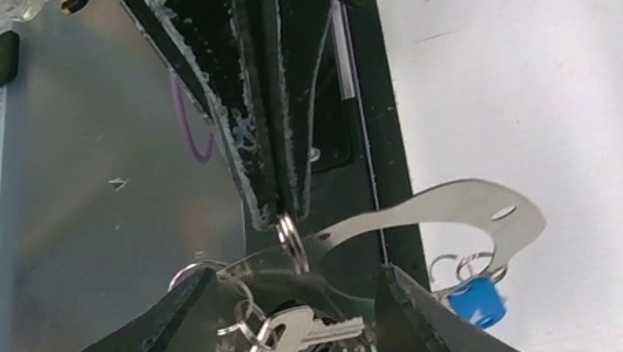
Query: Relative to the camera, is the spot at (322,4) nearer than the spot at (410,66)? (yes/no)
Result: Yes
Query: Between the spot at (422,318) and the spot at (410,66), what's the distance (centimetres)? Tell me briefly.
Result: Around 46.6 centimeters, point to point.
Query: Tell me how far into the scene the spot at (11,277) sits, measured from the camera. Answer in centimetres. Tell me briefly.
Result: It's about 67.0 centimeters away.
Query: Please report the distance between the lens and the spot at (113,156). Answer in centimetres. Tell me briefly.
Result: Approximately 66.4 centimeters.
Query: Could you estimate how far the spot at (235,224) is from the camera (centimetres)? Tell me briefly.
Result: Around 56.9 centimeters.
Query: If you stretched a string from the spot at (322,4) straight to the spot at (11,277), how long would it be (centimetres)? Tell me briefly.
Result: Around 67.3 centimeters.
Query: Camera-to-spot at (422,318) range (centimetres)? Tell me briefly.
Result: Around 10.7 centimeters.
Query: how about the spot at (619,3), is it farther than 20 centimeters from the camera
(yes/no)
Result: Yes
